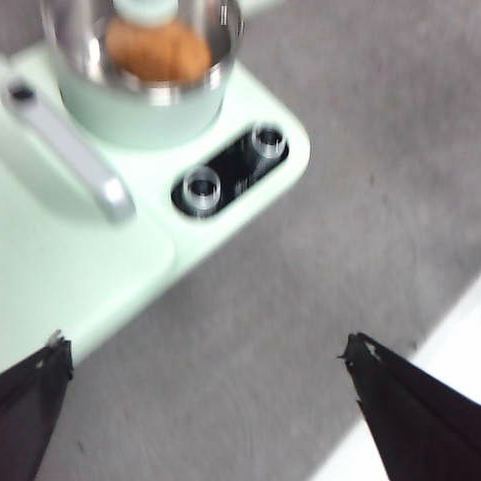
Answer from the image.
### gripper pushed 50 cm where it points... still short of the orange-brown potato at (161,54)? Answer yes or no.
no

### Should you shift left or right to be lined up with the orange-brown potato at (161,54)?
left

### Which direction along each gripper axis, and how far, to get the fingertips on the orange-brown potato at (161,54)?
4.0 cm to the left; 8.3 cm up; 28.4 cm forward

